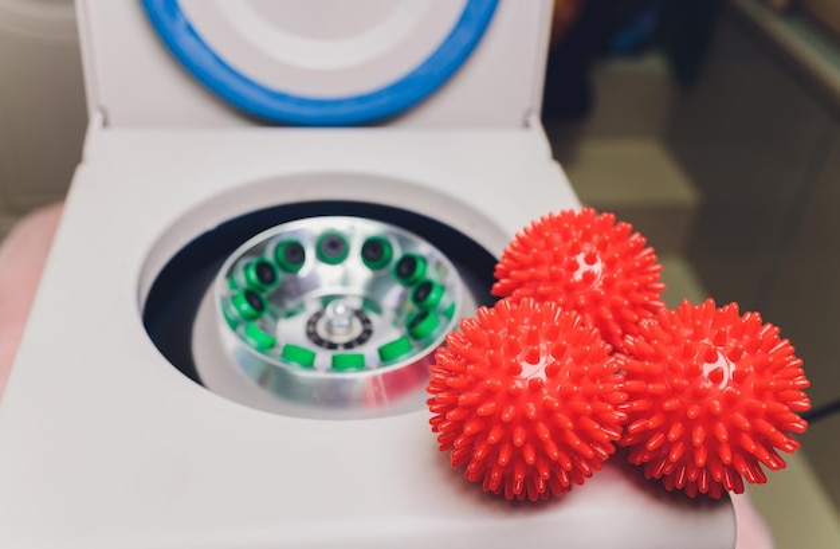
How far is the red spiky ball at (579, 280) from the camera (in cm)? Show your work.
Opposite edges: (512, 239), (663, 306)
Real size ≈ 8.4 cm
Size in the image = √((663 - 512)² + (306 - 239)²) = 165 px
Focal length ≈ 800 px
Depth = focal length × real size / size in the image = 800 × 8.4 / 165 = 40.7 cm
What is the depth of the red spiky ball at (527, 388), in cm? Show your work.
Opposite edges: (528, 299), (529, 501)
Real size ≈ 8.2 cm
Size in the image = √((529 - 528)² + (501 - 299)²) = 202 px
Depth = focal length × real size / size in the image = 800 × 8.2 / 202 = 32.5 cm
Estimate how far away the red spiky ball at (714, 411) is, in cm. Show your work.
Opposite edges: (709, 299), (710, 497)
Real size ≈ 8.1 cm
Size in the image = √((710 - 709)² + (497 - 299)²) = 198 px
Depth = focal length × real size / size in the image = 800 × 8.1 / 198 = 32.7 cm
